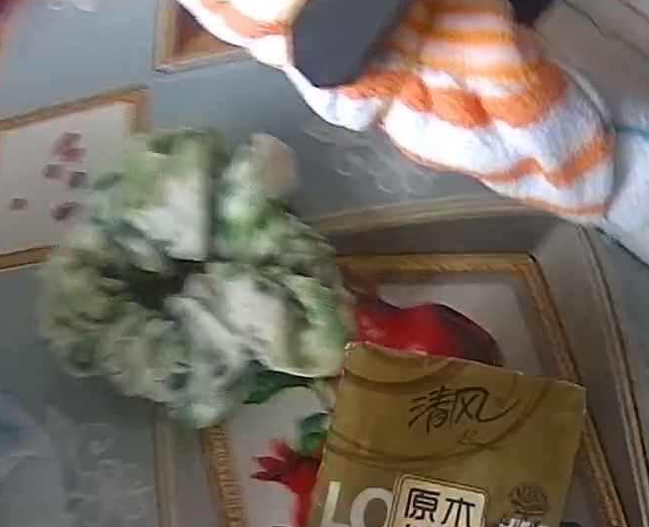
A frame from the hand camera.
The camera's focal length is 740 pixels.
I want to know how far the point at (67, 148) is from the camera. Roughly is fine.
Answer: 26 centimetres.
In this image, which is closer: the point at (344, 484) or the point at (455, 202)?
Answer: The point at (344, 484).
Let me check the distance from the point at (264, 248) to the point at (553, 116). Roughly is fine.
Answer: 9 centimetres.
